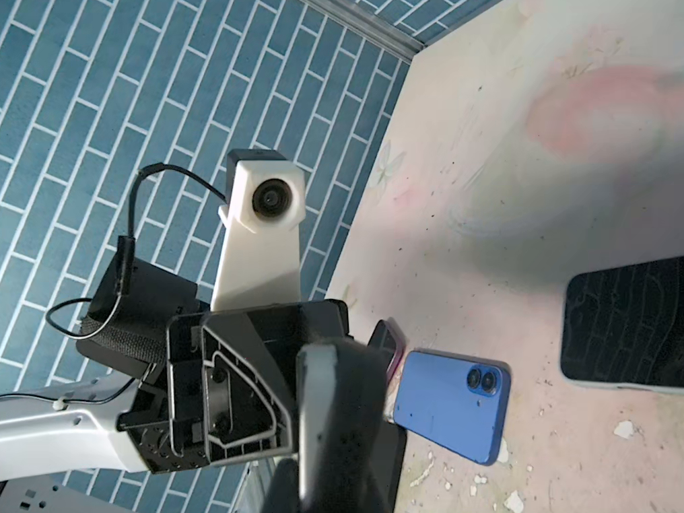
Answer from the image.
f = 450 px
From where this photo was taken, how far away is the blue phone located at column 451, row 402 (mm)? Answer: 415 millimetres.
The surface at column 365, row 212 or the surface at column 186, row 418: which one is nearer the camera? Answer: The surface at column 186, row 418.
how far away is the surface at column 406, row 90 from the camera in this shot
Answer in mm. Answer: 788 millimetres.
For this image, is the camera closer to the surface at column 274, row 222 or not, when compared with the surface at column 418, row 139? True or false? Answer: True.
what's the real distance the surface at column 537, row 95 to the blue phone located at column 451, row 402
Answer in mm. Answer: 292 millimetres.
